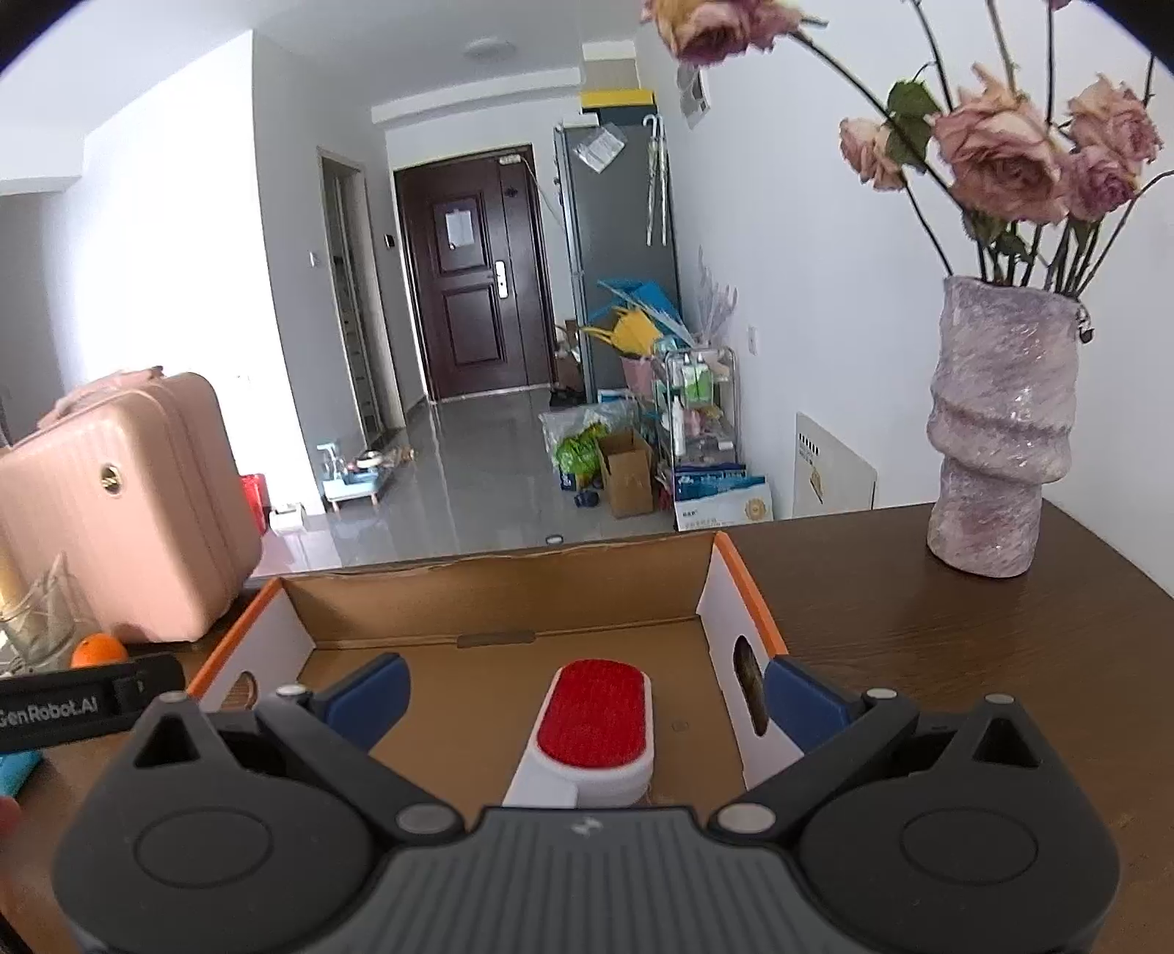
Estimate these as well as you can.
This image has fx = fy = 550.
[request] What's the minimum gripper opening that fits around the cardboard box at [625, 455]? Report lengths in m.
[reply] Approximately 0.191 m
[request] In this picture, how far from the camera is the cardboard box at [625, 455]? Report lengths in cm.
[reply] Approximately 213.9 cm
